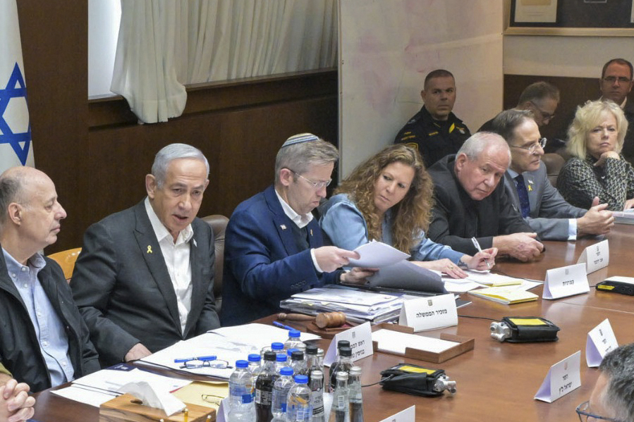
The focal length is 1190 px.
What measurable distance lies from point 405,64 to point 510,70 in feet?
6.41

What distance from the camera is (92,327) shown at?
3960 millimetres

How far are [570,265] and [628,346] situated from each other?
9.49 ft

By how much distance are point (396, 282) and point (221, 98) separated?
268 centimetres

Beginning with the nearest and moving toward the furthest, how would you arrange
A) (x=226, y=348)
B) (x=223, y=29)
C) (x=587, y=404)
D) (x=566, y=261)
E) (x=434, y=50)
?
(x=587, y=404), (x=226, y=348), (x=566, y=261), (x=223, y=29), (x=434, y=50)

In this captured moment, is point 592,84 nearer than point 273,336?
No

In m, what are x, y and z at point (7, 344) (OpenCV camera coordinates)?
(-0.93, 0.40, 3.51)

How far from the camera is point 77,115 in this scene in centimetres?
554

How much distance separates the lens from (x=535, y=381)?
349cm

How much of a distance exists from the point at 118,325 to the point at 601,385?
2226 millimetres

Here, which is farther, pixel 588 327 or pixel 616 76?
pixel 616 76

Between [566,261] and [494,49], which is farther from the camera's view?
[494,49]

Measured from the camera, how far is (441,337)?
390 centimetres

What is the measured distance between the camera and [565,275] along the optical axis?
15.3 feet

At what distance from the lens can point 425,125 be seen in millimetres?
7592

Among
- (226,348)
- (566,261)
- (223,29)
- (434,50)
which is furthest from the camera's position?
(434,50)

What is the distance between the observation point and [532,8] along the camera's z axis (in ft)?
30.8

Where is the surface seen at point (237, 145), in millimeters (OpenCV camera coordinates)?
(-467, -379, 6981)

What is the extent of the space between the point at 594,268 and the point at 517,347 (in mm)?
1380

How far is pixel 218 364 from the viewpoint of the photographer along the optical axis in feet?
11.2

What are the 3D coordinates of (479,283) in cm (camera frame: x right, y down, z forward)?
(63, 29, 468)

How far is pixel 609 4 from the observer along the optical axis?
906 cm

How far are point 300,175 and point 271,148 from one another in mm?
2818
